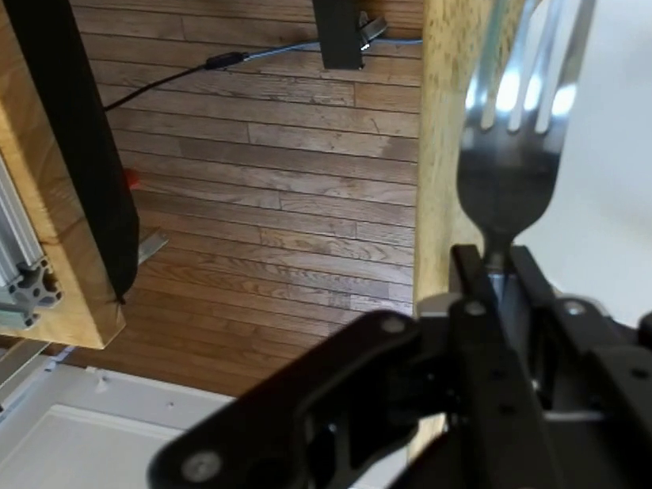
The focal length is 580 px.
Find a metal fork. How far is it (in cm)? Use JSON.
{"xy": [509, 151], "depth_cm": 16.8}
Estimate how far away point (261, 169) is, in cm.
144.8
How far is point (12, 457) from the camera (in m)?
1.837
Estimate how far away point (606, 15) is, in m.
0.205
